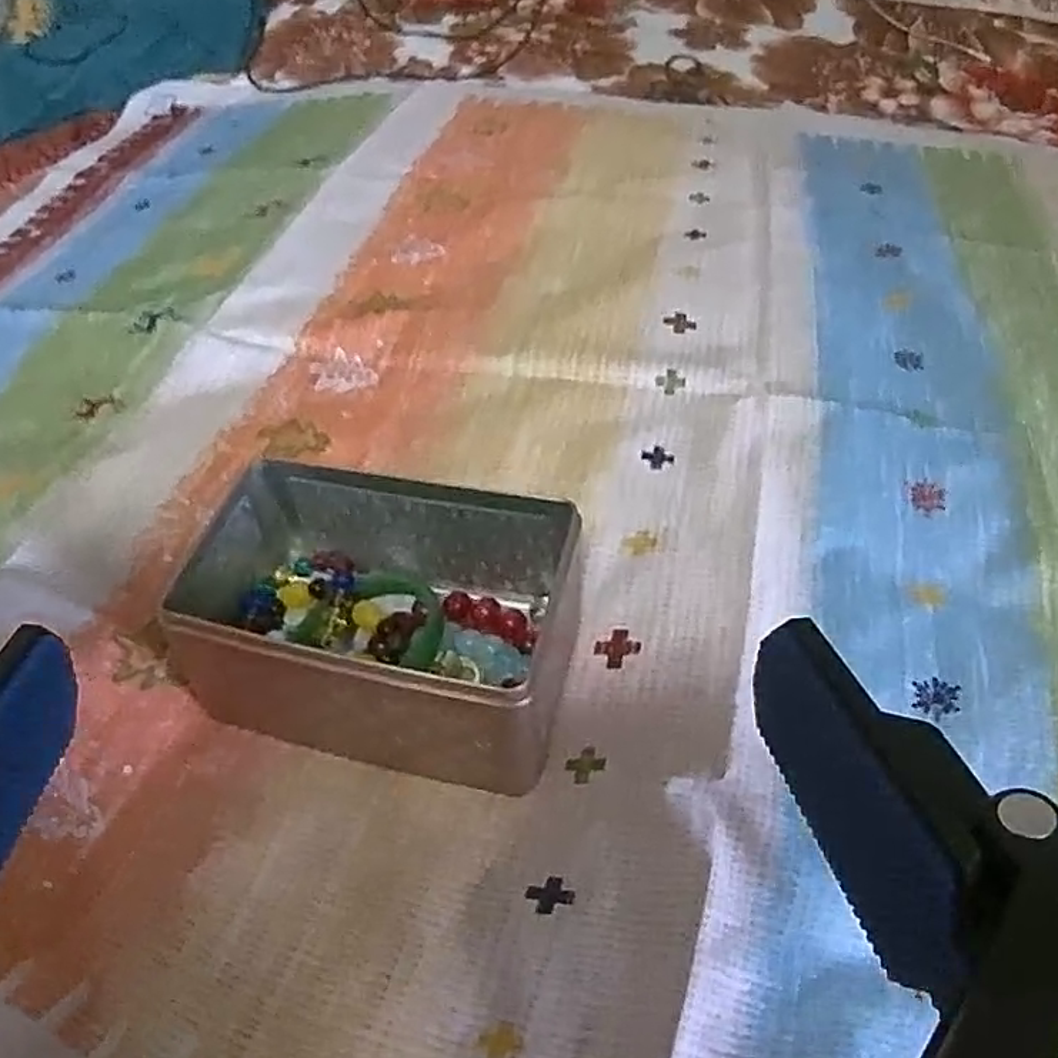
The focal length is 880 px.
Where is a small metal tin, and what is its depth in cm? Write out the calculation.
Location: (506, 547)
Edge pixels: (340, 754), (399, 479)
Span in pixels = √((399 − 340)² + (754 − 479)²) = 281 px
Actual span ≈ 11.3 cm
Distance from the camera = focal length × actual span / span in pixels = 880 × 11.3 / 281 = 35.4 cm
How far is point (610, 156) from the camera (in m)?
0.700
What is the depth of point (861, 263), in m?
0.548
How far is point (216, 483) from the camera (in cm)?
44.3
